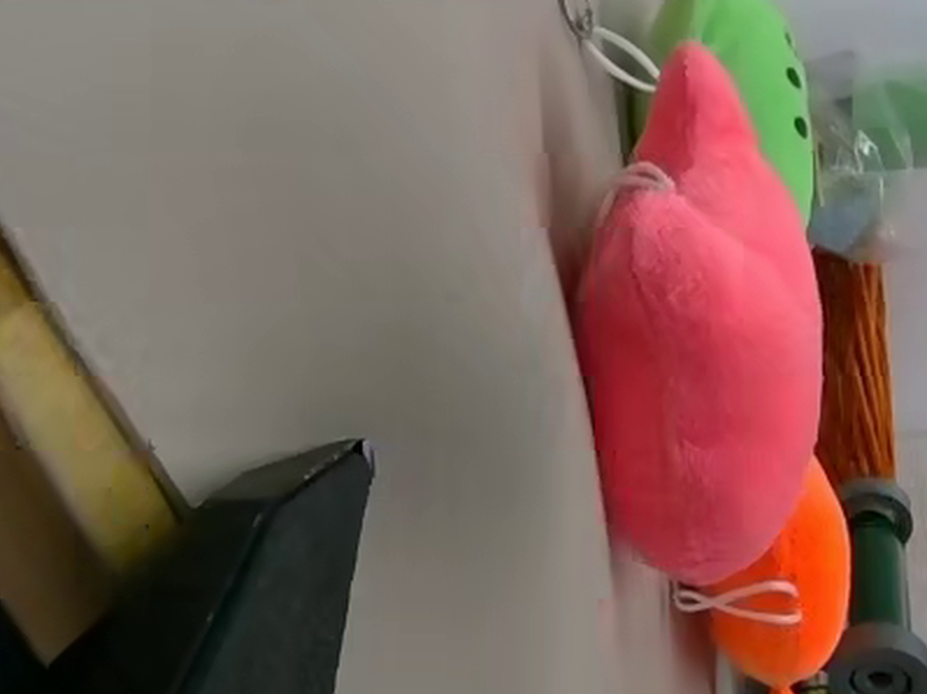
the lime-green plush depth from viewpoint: 23.4 cm.
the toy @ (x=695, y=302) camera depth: 15.9 cm.
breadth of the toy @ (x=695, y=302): 4.6 cm.
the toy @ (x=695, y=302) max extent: 9.6 cm.
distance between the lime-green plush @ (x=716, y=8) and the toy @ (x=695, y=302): 11.4 cm.
